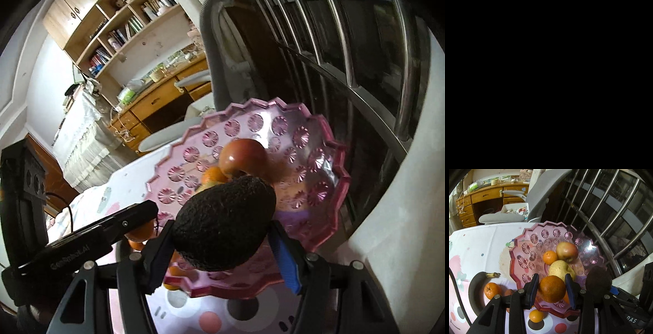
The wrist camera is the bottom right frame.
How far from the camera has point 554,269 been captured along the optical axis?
18.0cm

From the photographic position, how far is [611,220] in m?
0.26

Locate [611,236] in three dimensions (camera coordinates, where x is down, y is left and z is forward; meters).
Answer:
(-0.070, -0.270, 0.295)

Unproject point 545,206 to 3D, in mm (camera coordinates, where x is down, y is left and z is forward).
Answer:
(-312, 38, 501)

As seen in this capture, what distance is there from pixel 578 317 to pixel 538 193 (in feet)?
2.03

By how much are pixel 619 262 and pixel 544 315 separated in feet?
1.12

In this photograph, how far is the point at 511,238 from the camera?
272mm

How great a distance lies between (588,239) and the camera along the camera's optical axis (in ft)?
0.90

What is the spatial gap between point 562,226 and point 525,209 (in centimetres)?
55.9

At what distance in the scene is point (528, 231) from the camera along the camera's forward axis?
8.56 inches

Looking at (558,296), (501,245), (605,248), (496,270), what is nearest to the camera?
(558,296)

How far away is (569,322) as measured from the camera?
0.16m

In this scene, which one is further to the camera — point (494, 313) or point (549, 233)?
point (549, 233)

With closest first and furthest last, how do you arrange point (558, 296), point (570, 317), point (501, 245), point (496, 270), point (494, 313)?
point (494, 313), point (558, 296), point (570, 317), point (496, 270), point (501, 245)

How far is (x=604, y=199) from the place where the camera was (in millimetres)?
272

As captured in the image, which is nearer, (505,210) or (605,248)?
(605,248)

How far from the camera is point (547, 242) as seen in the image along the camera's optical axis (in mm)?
268

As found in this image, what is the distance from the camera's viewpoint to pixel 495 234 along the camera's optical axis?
0.26 meters

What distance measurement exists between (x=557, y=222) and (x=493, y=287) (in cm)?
74.5

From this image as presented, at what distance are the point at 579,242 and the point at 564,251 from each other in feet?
0.32

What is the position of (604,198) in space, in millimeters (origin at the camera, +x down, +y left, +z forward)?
(-255, -252, 268)

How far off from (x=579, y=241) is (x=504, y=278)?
26.9cm

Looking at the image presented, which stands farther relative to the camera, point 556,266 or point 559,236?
point 559,236
